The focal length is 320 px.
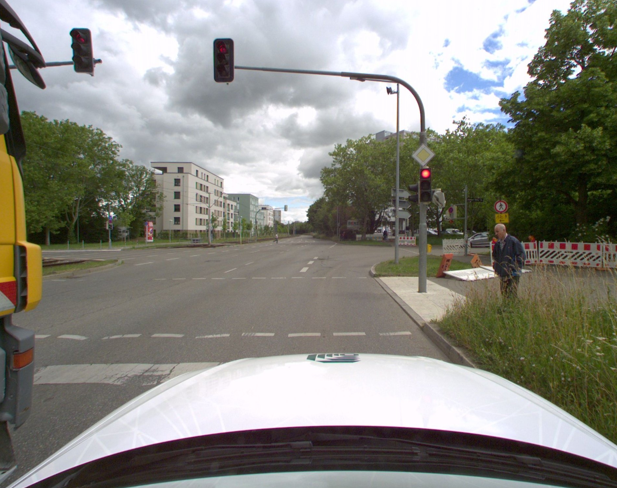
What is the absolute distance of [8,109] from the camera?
4.79 feet

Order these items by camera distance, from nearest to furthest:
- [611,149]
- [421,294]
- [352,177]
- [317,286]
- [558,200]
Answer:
[421,294] → [317,286] → [611,149] → [558,200] → [352,177]

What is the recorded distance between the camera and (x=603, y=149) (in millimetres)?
11298

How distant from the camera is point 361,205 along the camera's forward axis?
46.2 metres

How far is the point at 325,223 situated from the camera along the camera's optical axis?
7433 centimetres

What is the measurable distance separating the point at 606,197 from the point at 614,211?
979mm

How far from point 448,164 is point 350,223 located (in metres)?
22.1

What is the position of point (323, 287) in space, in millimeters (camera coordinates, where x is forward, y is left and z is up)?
(9038, -456, -1230)

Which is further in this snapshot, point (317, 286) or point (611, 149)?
point (611, 149)

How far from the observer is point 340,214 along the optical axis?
58754mm

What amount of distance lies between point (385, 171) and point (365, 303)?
3944 centimetres

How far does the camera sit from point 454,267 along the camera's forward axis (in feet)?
39.6

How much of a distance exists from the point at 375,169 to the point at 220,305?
46077 mm

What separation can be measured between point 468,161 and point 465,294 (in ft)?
101

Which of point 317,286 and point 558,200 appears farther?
point 558,200

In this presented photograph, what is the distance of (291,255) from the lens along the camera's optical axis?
21.7m

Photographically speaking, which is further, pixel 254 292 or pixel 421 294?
pixel 254 292

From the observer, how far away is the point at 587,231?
13.3 m

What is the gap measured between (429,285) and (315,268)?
589 cm

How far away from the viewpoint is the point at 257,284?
9.90 meters

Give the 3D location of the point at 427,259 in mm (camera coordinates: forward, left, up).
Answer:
(15781, -6082, -756)

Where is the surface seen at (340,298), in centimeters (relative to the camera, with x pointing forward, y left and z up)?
(742, -78, -126)

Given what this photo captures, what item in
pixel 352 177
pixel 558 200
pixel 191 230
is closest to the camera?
pixel 558 200
